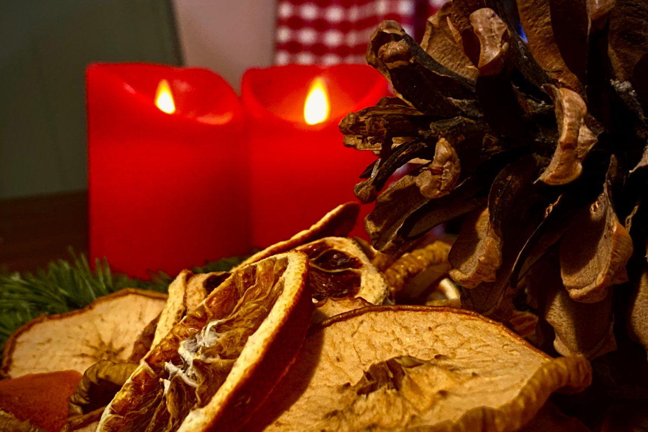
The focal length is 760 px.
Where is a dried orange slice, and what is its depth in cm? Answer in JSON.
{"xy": [343, 270], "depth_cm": 26.6}
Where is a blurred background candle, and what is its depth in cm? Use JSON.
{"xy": [164, 168], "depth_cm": 33.7}
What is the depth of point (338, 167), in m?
0.34
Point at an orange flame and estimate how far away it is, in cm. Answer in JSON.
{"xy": [316, 103], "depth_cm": 36.0}
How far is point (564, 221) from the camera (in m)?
0.22
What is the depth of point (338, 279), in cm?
26.4
